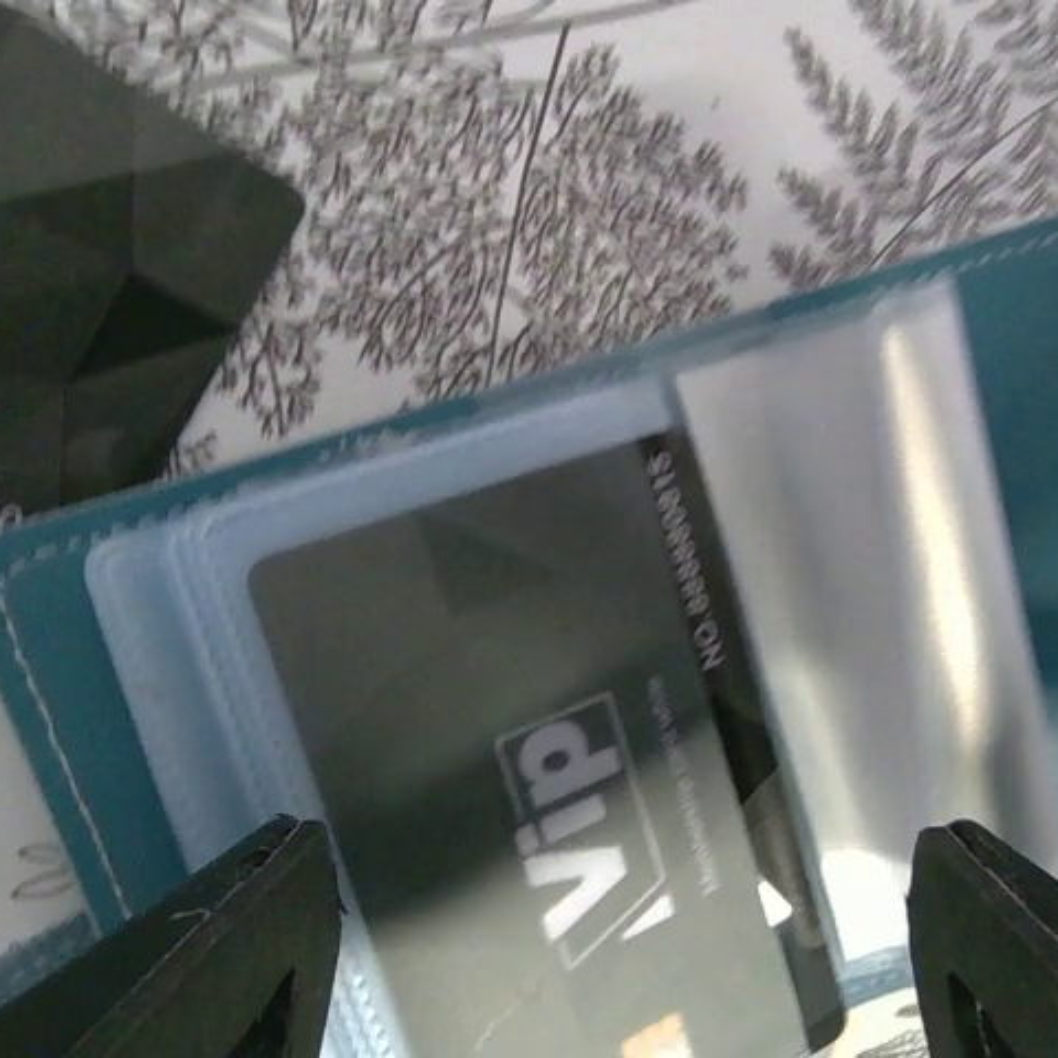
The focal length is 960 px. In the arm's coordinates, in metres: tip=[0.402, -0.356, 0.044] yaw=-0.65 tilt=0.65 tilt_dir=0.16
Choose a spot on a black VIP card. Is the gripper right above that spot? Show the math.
Black VIP card: at (486, 640)
Spot straight below the gripper: (556, 824)
Gap right in the image ≈ -0.009 m
Gap up in the image ≈ 0.022 m
Image right, in the arm's axes = (cos(yaw), sin(yaw)) = (cos(-0.65), sin(-0.65)) = (0.796, -0.605)
Image up, in the arm's axes = (-sin(yaw), cos(yaw)) = (0.605, 0.796)
Move = gap right × image right + gap up × image up = -0.009 × (0.796, -0.605) + 0.022 × (0.605, 0.796) = (0.006, 0.023) m
Goal = tip + move = (0.402, -0.356) + (0.006, 0.023) = (0.408, -0.333) m
Distance to move = √(0.006² + 0.023²) = 0.024 m
Lined up (within 0.02 m)? 0.024 ≥ 0.02, so no
